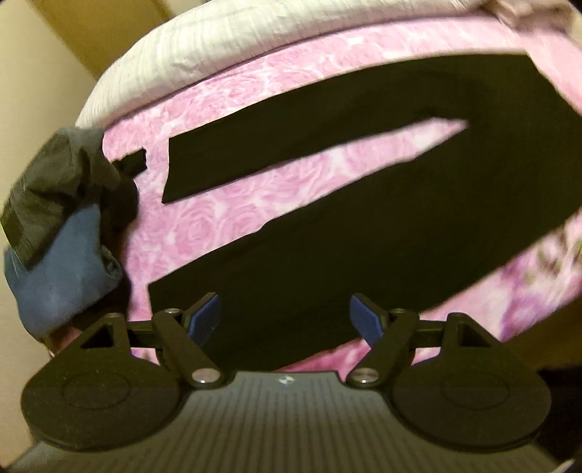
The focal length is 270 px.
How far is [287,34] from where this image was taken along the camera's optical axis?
0.616m

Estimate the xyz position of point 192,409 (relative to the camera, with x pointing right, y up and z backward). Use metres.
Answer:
(-0.022, -0.038, -0.050)

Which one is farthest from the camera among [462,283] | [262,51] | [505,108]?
[262,51]

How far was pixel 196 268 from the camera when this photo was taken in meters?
0.425

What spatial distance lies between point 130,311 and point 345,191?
0.434 m

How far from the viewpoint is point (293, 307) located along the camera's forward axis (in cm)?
35.3

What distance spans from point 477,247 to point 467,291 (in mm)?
66

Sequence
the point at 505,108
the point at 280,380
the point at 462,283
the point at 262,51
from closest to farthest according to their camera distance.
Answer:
the point at 280,380 → the point at 462,283 → the point at 505,108 → the point at 262,51

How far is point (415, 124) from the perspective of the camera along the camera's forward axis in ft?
1.429

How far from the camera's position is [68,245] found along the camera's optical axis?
0.375 m

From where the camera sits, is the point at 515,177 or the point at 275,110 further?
the point at 275,110

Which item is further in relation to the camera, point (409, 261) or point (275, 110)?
point (275, 110)

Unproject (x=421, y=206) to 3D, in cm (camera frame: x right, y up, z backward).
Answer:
(19.2, 5.0, -36.2)

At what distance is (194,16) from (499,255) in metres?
1.168

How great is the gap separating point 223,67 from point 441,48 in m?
0.638

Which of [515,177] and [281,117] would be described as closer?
[515,177]

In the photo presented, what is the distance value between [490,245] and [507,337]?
5.19 inches

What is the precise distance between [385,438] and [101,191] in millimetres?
590

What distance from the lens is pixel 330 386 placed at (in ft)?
0.196

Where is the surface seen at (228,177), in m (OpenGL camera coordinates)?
(-0.114, 0.120, -0.496)

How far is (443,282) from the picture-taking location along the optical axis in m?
0.309

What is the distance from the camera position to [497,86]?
43.6 centimetres

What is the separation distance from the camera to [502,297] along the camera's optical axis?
273mm
